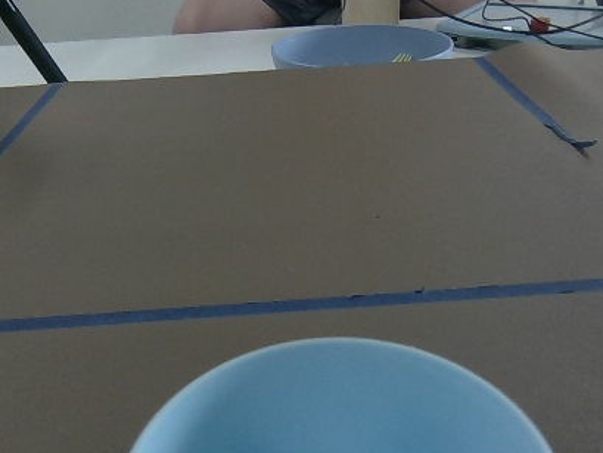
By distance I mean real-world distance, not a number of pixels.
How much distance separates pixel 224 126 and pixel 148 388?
297mm

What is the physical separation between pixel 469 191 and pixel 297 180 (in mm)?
105

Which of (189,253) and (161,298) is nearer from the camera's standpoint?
(161,298)

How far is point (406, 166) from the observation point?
44.5cm

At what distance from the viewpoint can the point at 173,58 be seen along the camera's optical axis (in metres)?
1.126

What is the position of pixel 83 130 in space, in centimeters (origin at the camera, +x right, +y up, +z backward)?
(-16.9, 7.4, -53.5)

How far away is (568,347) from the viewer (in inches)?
10.82

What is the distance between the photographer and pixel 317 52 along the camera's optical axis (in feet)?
2.652

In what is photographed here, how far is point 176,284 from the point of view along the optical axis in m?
0.331

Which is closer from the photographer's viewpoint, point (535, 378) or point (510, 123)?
point (535, 378)

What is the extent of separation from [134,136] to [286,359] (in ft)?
1.310

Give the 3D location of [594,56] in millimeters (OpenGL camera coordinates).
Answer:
(271, 156, -646)

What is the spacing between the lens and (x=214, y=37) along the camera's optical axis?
125.1 cm

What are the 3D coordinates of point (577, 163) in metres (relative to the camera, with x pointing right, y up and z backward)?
(0.173, 0.040, -0.435)

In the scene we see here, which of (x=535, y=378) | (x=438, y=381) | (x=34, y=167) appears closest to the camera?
(x=438, y=381)

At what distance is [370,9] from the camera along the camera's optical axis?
47.72 inches

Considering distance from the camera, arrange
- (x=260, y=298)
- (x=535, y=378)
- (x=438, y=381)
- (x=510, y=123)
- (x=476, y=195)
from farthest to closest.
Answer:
(x=510, y=123), (x=476, y=195), (x=260, y=298), (x=535, y=378), (x=438, y=381)

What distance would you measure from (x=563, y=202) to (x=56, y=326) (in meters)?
0.277

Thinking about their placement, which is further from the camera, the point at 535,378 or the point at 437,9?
the point at 437,9

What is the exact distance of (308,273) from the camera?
334 mm

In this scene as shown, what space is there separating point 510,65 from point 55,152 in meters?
0.402

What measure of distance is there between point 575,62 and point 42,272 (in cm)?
50.7

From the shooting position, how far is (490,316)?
296 mm
